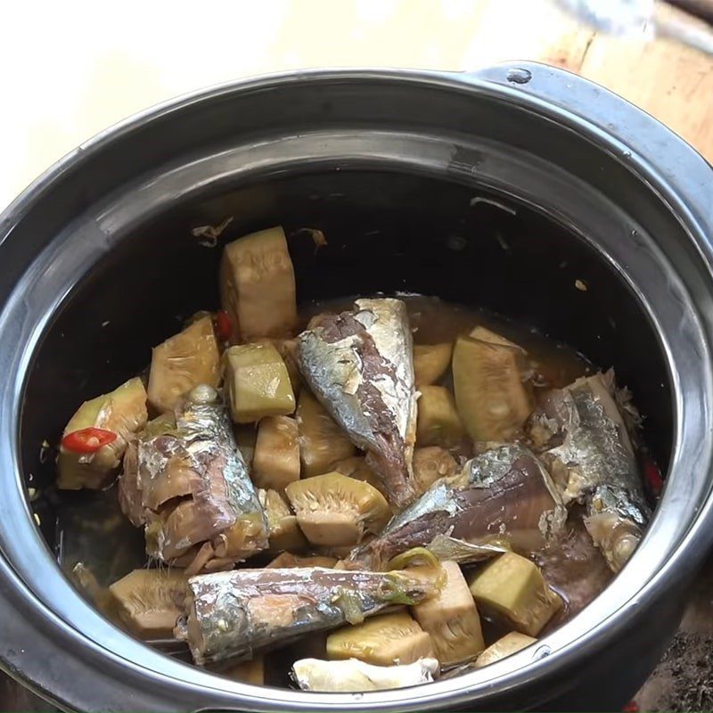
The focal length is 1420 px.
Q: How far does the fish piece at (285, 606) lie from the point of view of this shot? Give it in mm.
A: 423 millimetres
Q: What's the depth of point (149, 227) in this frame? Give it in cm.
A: 46.7 centimetres
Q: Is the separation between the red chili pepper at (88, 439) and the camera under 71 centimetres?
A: Yes
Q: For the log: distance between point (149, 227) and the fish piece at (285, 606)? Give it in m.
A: 0.133 metres
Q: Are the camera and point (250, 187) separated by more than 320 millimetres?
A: Yes
